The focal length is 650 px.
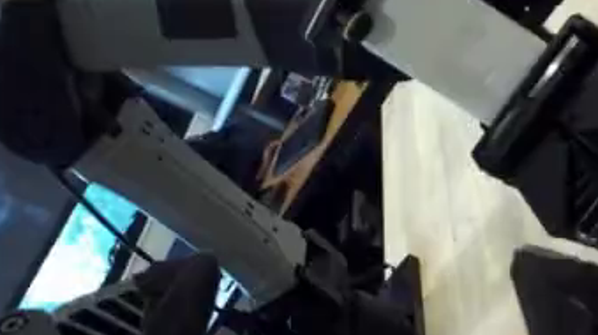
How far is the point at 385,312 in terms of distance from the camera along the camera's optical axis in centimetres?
59.7

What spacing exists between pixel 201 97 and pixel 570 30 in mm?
3224

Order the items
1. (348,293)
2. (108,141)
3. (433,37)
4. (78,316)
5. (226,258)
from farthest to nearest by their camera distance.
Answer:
(348,293) → (226,258) → (108,141) → (433,37) → (78,316)

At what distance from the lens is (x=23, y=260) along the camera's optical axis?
298.5 cm

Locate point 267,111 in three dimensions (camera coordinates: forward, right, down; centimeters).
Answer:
(294.4, -13.7, -24.6)

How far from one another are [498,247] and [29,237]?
9.317ft

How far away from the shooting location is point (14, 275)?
116.53 inches

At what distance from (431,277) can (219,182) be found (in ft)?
0.787

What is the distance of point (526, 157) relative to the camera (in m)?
0.359

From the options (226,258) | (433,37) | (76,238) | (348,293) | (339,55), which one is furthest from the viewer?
(76,238)

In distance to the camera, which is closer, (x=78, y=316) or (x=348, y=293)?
(x=78, y=316)

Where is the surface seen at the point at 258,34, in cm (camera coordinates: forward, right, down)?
(43.4, -2.6, -8.7)

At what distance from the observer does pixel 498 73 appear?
0.364 m

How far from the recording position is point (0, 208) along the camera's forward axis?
299.0 centimetres

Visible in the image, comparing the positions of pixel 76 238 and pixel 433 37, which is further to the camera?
pixel 76 238

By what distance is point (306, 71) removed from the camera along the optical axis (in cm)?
44.3

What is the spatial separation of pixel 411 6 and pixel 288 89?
1.742 metres

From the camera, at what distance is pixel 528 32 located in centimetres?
36.0

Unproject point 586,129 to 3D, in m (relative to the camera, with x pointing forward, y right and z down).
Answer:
(0.325, 0.150, -0.020)

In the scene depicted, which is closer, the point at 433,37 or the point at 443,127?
the point at 433,37

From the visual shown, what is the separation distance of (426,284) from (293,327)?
15.2 centimetres

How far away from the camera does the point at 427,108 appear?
86.6 cm

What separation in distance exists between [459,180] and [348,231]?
2260 millimetres
